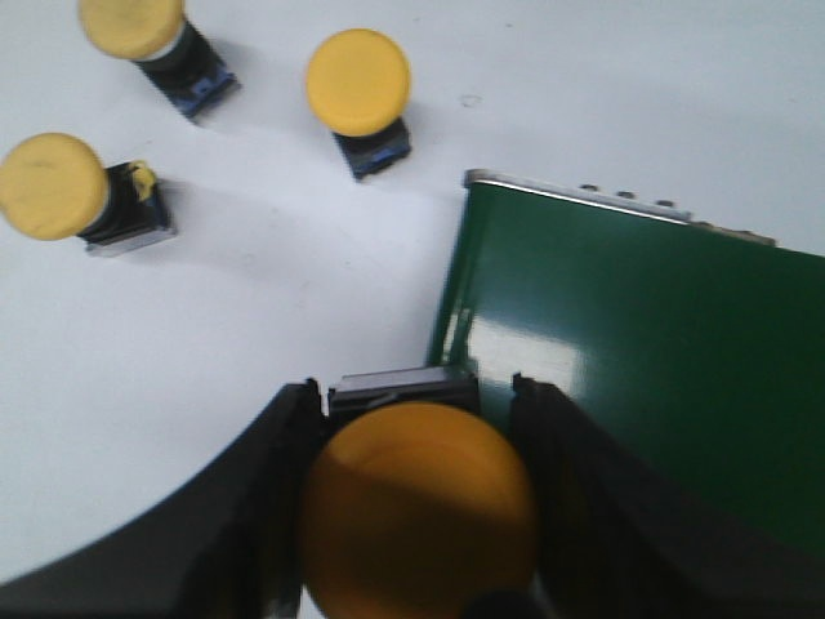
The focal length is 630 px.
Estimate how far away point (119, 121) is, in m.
0.301
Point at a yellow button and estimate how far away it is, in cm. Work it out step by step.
Pixel: (359, 70)
Edge pixels: (357, 29), (357, 136)
Apparent size = 136 - 29 = 107 px
Real size ~ 3.8 cm
Depth = focal length * real size / apparent size = 630 * 3.8 / 107 = 22.4 cm
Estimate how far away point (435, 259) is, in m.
0.295
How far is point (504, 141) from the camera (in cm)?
29.9
